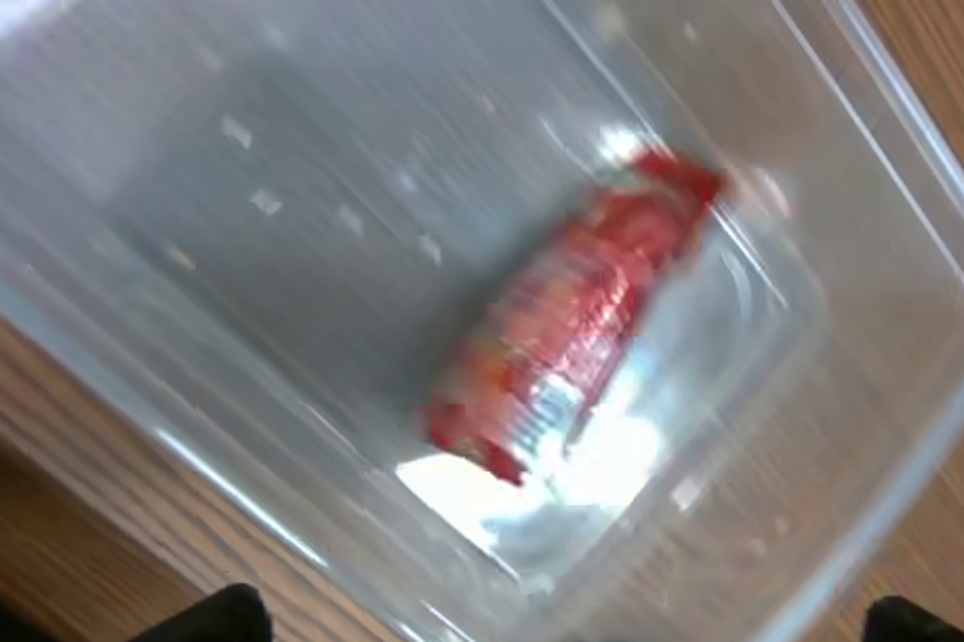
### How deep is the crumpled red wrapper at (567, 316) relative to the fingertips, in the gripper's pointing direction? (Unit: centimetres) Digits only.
12.9

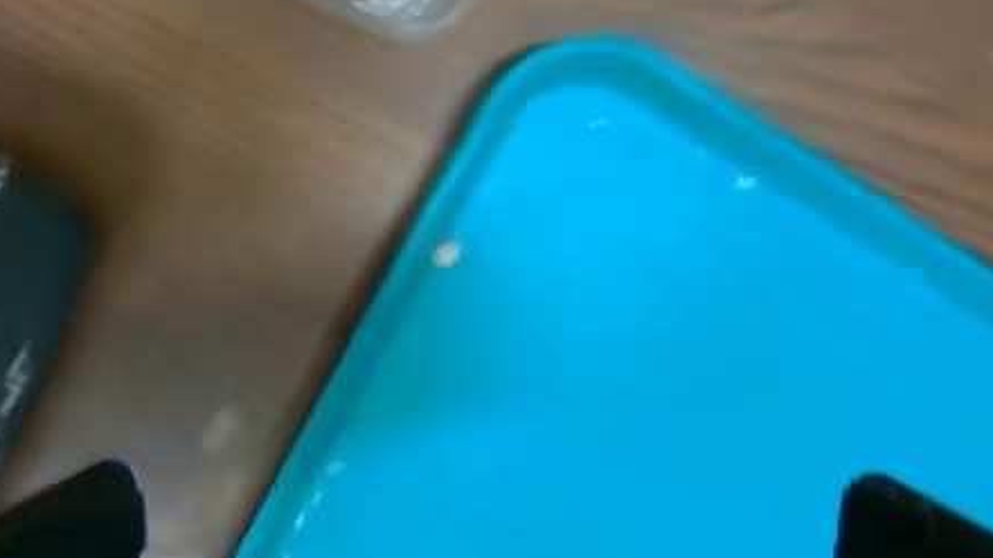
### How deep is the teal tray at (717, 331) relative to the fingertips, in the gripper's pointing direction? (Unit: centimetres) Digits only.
17.5

